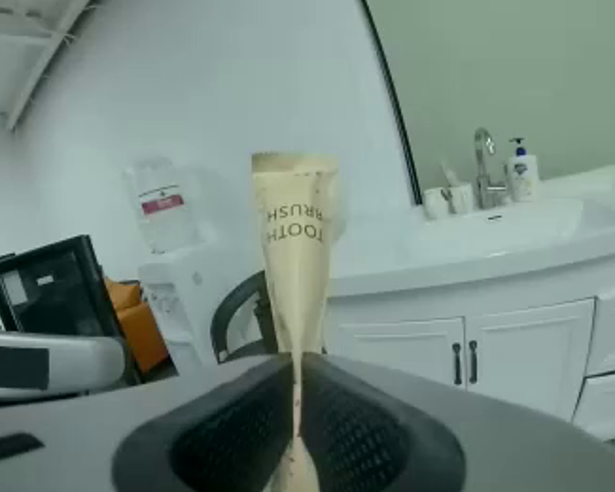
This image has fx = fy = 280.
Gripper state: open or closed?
Closed on a tan packet
Hey, which is nearer the camera, the surface at x=422, y=140 or the surface at x=481, y=322? Answer in JSON.
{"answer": "surface at x=481, y=322"}
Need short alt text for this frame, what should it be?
Gripper holding a toothbrush packet near a sink
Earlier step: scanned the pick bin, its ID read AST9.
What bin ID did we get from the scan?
The scanned pick bin ID was AST9.
From the camera's viewpoint, is the surface at x=398, y=97 closer in than the tan paper toothbrush pack located at x=294, y=263? Answer in JSON.
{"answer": false}
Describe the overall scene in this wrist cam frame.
A gripper is holding up a tan packet in a bathroom-style setup with a white sink counter, a chrome faucet and cabinets on the right. A water bottle with a red label sits upside down on what looks like a dispenser to the left, near a black object and something orange. The wall is pale and there's a greenish mirror-like panel behind the sink.
